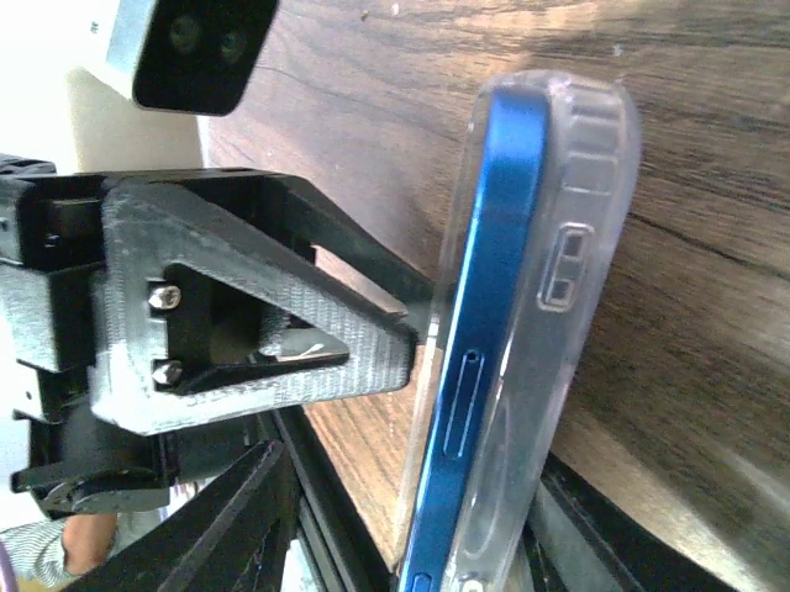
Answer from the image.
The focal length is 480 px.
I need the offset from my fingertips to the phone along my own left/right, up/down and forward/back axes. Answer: The fingertips need to go 0.8 in right, 2.3 in up and 0.1 in back.
